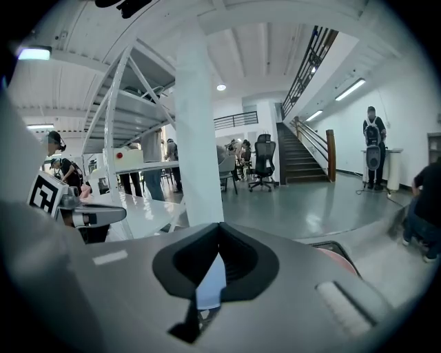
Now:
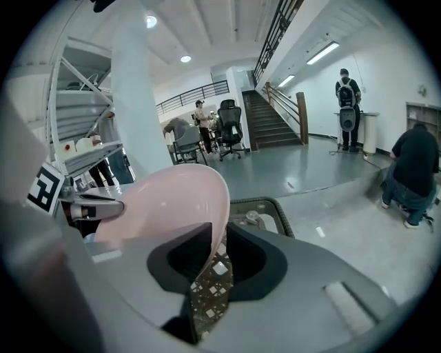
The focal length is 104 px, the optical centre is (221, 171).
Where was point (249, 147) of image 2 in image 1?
[278, 180]
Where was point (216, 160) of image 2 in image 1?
[245, 190]
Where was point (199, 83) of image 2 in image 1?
[231, 112]
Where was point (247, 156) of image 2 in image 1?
[275, 189]
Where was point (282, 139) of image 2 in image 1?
[311, 175]
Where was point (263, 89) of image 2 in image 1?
[291, 122]
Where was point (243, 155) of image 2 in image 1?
[272, 188]
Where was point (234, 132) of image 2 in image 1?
[267, 165]
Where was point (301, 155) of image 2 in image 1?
[328, 192]
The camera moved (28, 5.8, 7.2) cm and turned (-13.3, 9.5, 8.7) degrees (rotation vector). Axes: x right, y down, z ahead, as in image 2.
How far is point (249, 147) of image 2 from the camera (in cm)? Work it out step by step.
Match in image 1: (278, 180)
Lens distortion: small
With the camera's turn undone = (278, 180) rotated by (13.3, -9.5, -8.7) degrees = (257, 149)
Shift in x = 257 - 249 = 8 px, too small to triangulate
Depth by eye ≈ 236.6 cm
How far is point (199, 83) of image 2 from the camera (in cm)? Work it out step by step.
Match in image 1: (231, 112)
Lens distortion: too large to triangulate
Depth by eye ≈ 497.2 cm
